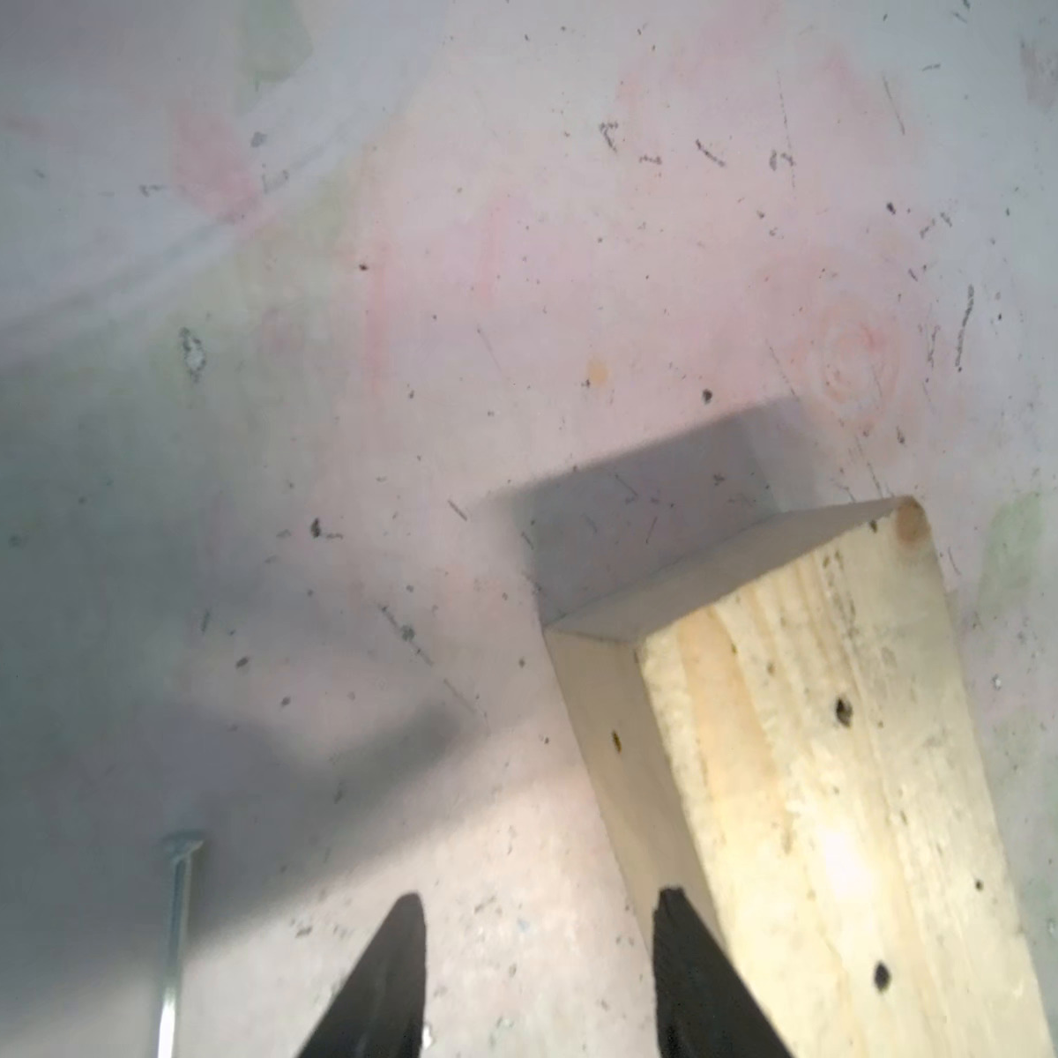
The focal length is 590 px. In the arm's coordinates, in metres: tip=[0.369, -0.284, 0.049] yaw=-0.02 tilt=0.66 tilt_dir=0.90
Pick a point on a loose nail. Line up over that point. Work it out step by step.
Loose nail: pixel (175, 918)
Spot straight below the gripper: (473, 828)
Offset right in the picture ≈ -0.054 m
Offset up in the picture ≈ -0.007 m
Picture right, in the arm's axes = (cos(yaw), sin(yaw)) = (cos(-0.02), sin(-0.02)) = (1.000, -0.020)
Picture up, in the arm's axes = (-sin(yaw), cos(yaw)) = (0.020, 1.000)
Move = offset right * picture right + offset up * picture up = -0.054 * (1.000, -0.020) + (-0.007) * (0.020, 1.000) = (-0.054, -0.006) m
Goal = tip + move = (0.369, -0.284) + (-0.054, -0.006) = (0.315, -0.290) m
Length of the move = sqrt((-0.054)^2 + (-0.006)^2) = 0.054 m
Already lined up (within 0.02 m)? 0.054 >= 0.02, so no
